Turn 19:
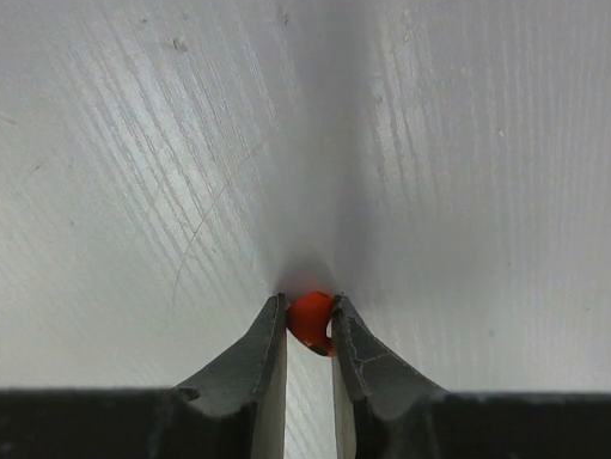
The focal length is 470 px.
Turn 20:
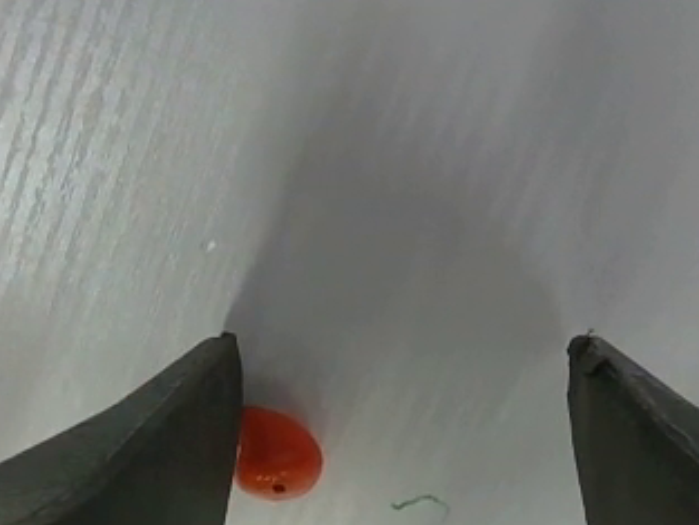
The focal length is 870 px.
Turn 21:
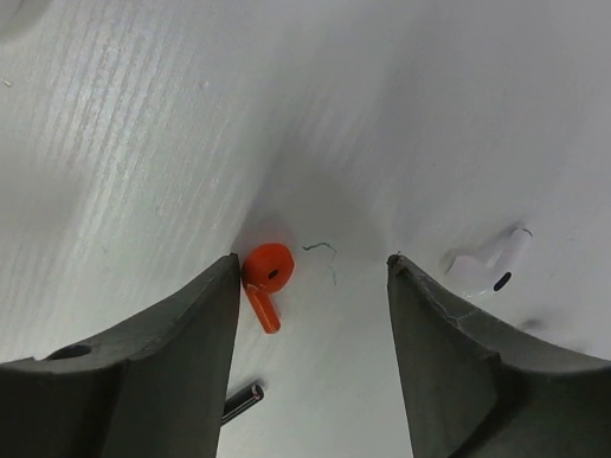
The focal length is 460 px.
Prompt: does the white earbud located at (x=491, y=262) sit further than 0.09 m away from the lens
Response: Yep

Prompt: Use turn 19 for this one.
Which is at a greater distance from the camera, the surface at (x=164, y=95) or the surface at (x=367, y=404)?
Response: The surface at (x=164, y=95) is the more distant one.

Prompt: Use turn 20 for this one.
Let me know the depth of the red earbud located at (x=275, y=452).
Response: I'd estimate 0.152 m.

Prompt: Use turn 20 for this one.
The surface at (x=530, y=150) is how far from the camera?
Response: Looks like 0.146 m.

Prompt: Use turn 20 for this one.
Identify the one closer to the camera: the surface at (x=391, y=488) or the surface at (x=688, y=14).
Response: I'd say the surface at (x=688, y=14).

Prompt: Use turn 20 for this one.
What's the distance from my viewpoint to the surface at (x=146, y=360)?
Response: Close to 0.154 m.

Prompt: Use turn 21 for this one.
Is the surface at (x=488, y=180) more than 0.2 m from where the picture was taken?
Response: Nope

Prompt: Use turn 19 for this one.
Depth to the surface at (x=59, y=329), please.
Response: Roughly 0.154 m from the viewpoint.

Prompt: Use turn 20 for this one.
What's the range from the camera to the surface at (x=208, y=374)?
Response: The depth is 0.126 m.

